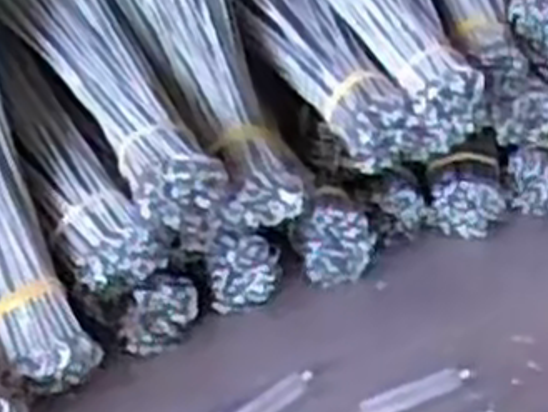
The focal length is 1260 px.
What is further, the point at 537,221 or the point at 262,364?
the point at 537,221

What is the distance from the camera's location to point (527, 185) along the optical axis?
678mm

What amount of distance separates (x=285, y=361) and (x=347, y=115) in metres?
0.125

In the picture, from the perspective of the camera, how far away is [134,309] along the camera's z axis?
0.553 metres

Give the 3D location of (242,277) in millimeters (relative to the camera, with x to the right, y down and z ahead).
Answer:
(-14, 33, 588)

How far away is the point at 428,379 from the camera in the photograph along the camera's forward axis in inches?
21.39

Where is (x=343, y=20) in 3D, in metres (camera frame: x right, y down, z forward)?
(0.036, -0.095, 0.647)

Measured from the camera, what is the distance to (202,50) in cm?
61.5

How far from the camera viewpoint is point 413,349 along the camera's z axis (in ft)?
1.869

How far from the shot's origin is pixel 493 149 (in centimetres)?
67.1

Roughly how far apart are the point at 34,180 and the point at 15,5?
99mm

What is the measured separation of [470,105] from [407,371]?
0.132 m

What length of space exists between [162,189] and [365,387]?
0.393 ft

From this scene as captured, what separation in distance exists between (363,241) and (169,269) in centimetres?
9.7

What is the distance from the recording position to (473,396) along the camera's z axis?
1.769ft

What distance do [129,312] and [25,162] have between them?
3.22 inches

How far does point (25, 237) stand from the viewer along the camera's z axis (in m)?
0.521

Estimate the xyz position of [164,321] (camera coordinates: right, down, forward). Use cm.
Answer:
(-4.7, 5.0, 56.2)

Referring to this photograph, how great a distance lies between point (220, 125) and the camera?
23.06 inches
